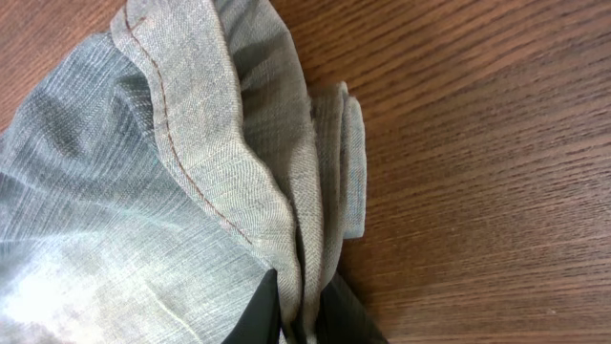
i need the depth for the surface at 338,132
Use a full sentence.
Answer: The surface at 338,132 has a depth from the camera of 11.3 centimetres.
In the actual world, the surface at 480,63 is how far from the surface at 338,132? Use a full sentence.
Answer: The distance of the surface at 480,63 from the surface at 338,132 is about 5.1 centimetres.
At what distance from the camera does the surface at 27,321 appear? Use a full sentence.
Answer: From where the picture was taken, the surface at 27,321 is about 21.8 centimetres away.
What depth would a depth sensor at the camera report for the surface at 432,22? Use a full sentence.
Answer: The image puts the surface at 432,22 at a depth of 10.1 centimetres.
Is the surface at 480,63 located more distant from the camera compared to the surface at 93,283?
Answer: No.
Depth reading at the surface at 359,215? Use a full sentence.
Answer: Seen from the camera, the surface at 359,215 lies at a depth of 12.3 centimetres.
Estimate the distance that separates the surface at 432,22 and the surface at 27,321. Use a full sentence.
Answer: The distance of the surface at 432,22 from the surface at 27,321 is about 30.8 centimetres.
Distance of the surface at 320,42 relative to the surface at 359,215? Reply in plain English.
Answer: Straight-line distance, the surface at 359,215 to the surface at 320,42: 6.7 centimetres.
